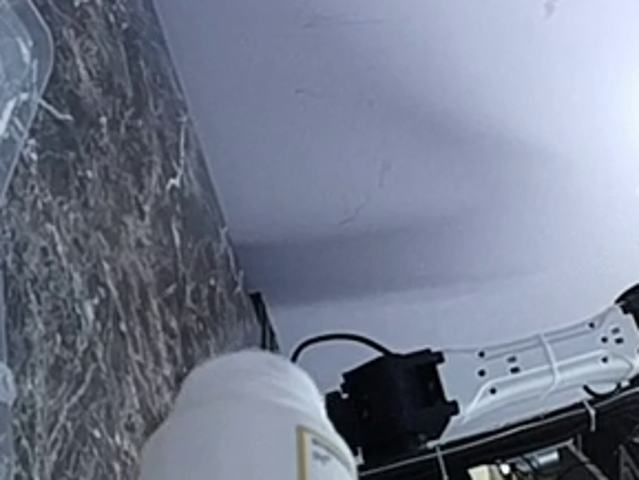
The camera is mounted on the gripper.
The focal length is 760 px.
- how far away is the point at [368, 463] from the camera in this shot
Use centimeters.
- Roughly 63.2 centimeters
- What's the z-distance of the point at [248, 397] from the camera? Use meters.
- Roughly 0.108 meters
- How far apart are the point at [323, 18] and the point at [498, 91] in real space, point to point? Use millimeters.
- Roughly 203 millimeters
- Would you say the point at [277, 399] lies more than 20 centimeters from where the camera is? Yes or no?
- No
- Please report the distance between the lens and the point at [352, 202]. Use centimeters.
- Roughly 82.4 centimeters
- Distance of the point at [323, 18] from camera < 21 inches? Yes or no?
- No
